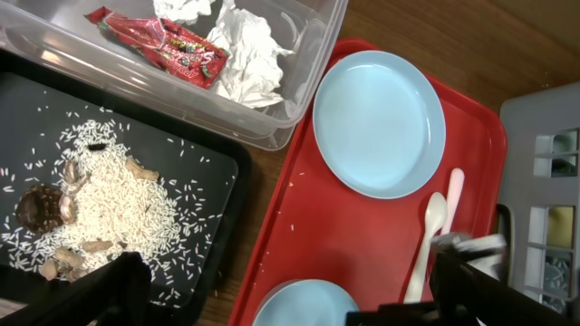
approach-axis distance from the jaw tips to the red wrapper: 251 millimeters
approach-axis distance from the jaw tips to the light blue plate near <379, 119>: 296 millimeters
approach-axis distance from the jaw tips to the black tray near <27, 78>: 215 millimeters
gripper lateral delta to the light blue plate near <379, 119>: 114 millimeters right
the red wrapper left/right of gripper: Left
horizontal and vertical end effector correction for the black tray: 252 millimeters left; 23 millimeters up
